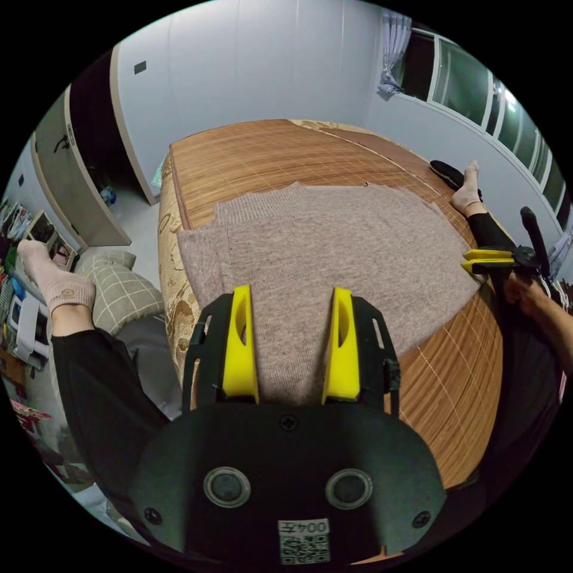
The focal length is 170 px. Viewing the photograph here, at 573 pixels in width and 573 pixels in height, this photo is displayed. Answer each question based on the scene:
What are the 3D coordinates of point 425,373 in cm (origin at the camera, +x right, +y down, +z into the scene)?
(17.4, 10.3, 15.6)

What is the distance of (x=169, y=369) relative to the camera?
40.7 cm

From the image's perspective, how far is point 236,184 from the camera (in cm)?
32.5

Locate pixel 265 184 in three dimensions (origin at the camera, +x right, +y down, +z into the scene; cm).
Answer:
(-5.1, -23.6, 32.7)

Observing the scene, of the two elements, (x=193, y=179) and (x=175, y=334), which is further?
(x=193, y=179)

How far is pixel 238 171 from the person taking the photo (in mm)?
365

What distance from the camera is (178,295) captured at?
7.94 inches

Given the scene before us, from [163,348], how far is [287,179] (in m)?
0.53

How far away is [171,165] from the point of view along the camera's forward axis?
0.45 meters

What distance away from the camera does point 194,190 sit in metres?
0.31

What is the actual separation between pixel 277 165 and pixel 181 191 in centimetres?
26.4

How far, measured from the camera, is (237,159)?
1.361 ft

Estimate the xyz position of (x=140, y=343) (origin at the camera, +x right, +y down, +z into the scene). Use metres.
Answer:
(-0.349, 0.122, 0.295)

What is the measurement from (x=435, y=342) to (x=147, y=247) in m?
1.70

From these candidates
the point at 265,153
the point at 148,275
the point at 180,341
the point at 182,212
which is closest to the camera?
the point at 180,341

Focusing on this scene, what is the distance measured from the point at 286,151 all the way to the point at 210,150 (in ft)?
1.04

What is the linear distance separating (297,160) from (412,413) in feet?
2.03

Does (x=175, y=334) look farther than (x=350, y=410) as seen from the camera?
Yes

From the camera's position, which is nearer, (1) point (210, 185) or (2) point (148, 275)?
(1) point (210, 185)

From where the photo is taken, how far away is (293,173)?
0.36 meters

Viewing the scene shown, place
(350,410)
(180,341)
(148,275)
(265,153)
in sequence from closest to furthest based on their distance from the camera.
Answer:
(350,410)
(180,341)
(265,153)
(148,275)

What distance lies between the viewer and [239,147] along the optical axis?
0.49 metres

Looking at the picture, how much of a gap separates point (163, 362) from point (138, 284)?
0.783 feet
